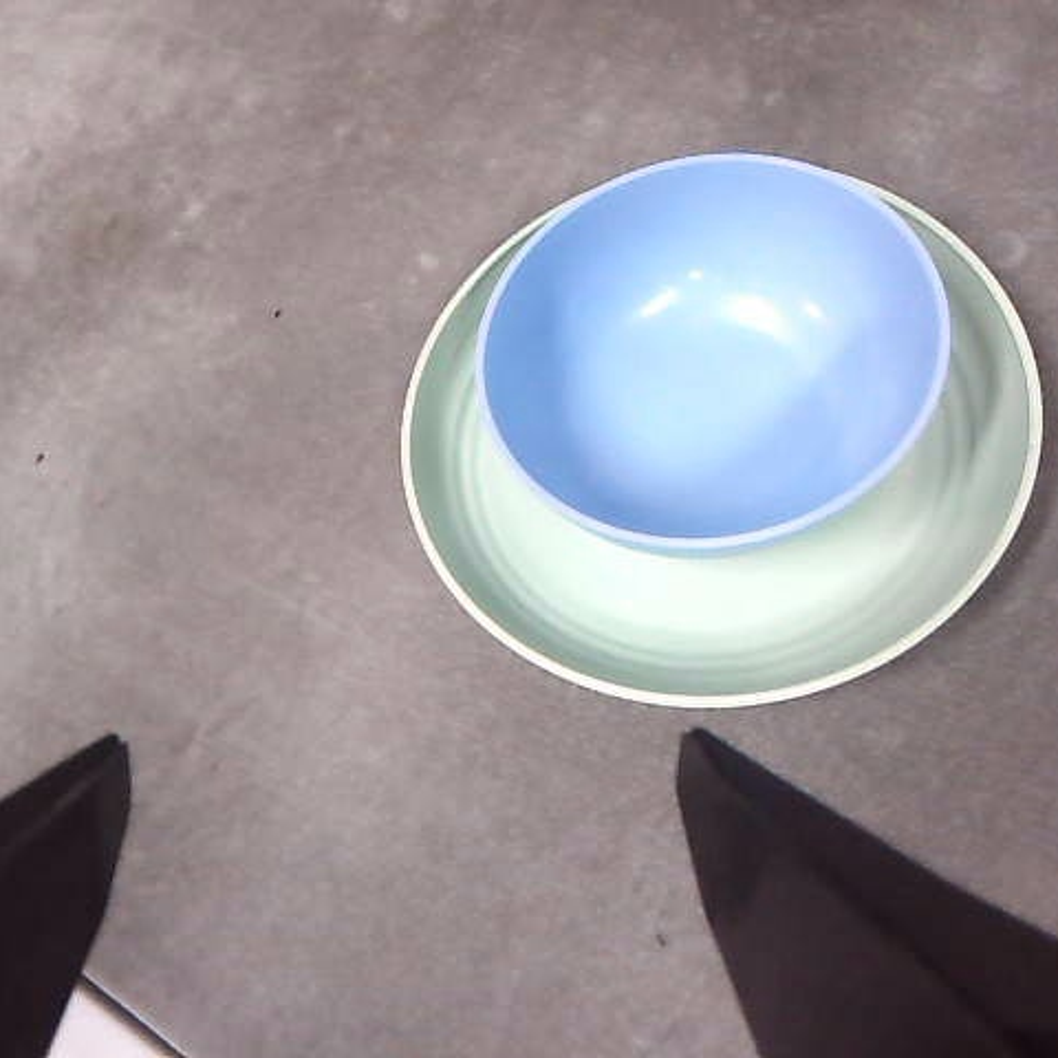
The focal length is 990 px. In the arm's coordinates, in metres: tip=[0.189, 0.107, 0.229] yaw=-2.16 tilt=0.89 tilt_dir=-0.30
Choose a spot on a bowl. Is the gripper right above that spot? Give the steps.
Bowl: at (710, 340)
Spot straight below the gripper: (633, 923)
Gap right in the picture: about 0.049 m
Gap up in the picture: about 0.195 m
Picture right, in the arm's axes = (cos(yaw), sin(yaw)) = (cos(-2.16), sin(-2.16)) = (-0.556, -0.831)
Picture up, in the arm's axes = (-sin(yaw), cos(yaw)) = (0.831, -0.556)
Move = gap right * picture right + gap up * picture up = 0.049 * (-0.556, -0.831) + 0.195 * (0.831, -0.556) = (0.135, -0.149) m
Target = tip + move = (0.189, 0.107) + (0.135, -0.149) = (0.324, -0.042) m
Distance to move = sqrt(0.135^2 + (-0.149)^2) = 0.201 m
Lined up (within 0.02 m)? 0.201 >= 0.02, so no
